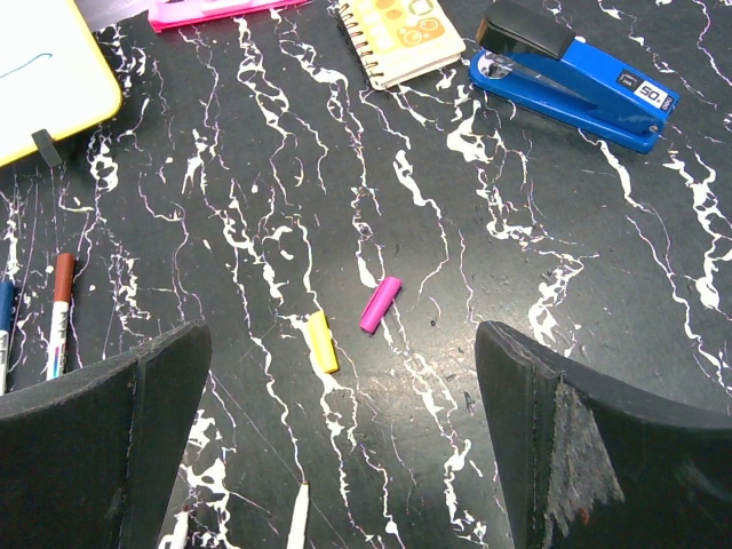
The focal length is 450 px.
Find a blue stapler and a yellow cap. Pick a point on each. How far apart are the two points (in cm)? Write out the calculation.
Blue stapler: at (567, 80), depth: about 31.4 cm
Yellow cap: at (321, 340), depth: about 31.0 cm
Gap in the image plane: about 25.0 cm
Depth gap = 31.4 - 31.0 = 0.4 cm
Distance = sqrt(gap in the image plane^2 + depth gap^2) = sqrt(25.0^2 + 0.4^2) = 25.0 cm
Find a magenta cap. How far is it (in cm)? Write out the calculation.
Pixel: (382, 297)
Edges: (364, 328), (394, 278)
Span in the image = sqrt((394 - 364)^2 + (328 - 278)^2) = 58 px
Actual span: about 4.0 cm
Distance from the camera = focal length * actual span / span in the image = 450 * 4.0 / 58 = 31.0 cm
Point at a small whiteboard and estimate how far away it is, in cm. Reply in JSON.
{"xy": [60, 88], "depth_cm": 38.0}
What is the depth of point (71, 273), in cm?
36.5
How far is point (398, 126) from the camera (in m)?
0.365
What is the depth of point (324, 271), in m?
0.336
